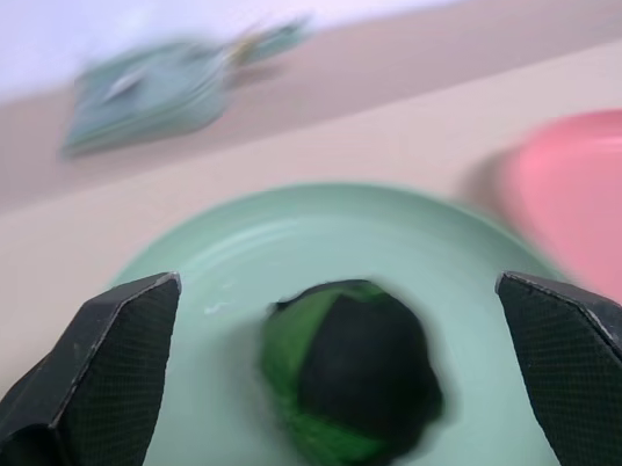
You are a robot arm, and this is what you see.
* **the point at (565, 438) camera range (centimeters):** 7.7
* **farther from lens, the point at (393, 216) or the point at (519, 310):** point at (393, 216)
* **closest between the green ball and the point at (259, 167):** green ball
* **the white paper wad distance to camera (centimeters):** not visible
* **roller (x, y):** no roller in view
